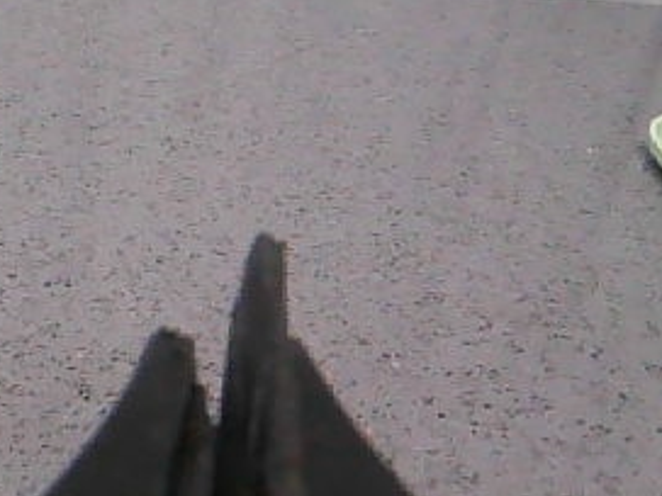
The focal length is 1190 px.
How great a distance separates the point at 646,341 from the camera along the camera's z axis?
446 millimetres

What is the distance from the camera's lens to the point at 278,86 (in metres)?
0.61

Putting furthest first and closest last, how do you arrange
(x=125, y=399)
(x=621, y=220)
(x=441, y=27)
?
(x=441, y=27)
(x=621, y=220)
(x=125, y=399)

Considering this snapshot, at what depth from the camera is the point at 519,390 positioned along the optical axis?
41.1cm

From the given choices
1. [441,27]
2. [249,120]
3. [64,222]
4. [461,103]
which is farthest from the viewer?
[441,27]

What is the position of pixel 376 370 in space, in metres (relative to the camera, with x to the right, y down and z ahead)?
(0.015, 0.041, 0.410)

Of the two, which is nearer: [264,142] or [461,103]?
[264,142]

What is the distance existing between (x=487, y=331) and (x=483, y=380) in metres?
0.03

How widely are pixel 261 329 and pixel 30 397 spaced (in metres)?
0.27

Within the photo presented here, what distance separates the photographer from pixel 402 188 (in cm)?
52.8

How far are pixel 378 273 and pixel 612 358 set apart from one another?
0.09m

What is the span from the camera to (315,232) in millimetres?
485

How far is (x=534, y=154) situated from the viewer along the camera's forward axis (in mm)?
575

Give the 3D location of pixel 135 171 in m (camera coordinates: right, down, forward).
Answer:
(-0.085, -0.033, 0.510)

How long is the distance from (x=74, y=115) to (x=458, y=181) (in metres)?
0.18

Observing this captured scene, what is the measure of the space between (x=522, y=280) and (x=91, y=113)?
217 millimetres

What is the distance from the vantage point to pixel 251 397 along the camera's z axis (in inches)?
4.40

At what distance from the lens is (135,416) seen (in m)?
0.10

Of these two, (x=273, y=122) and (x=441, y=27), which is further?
(x=441, y=27)

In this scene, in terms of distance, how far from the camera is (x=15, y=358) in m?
0.39

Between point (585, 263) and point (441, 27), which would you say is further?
point (441, 27)

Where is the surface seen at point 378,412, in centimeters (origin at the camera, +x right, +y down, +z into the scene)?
(1.5, 5.2, 39.1)

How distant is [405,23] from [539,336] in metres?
0.32
